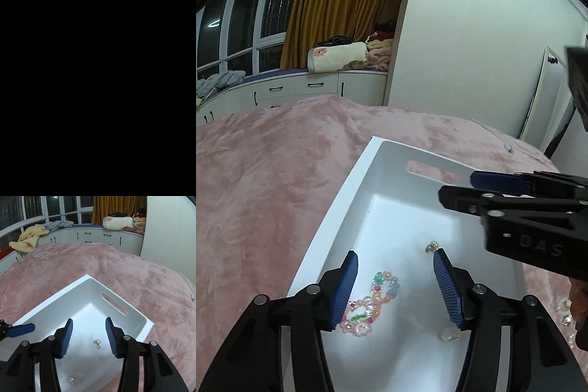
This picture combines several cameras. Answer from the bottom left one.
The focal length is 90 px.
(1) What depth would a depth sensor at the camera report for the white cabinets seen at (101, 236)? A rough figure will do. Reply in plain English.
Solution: About 130 centimeters.
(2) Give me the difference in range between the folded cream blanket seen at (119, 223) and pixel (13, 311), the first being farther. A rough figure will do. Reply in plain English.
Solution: Close to 75 centimeters.
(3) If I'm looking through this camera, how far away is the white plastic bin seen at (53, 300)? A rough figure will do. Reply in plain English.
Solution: Estimated at 17 centimeters.
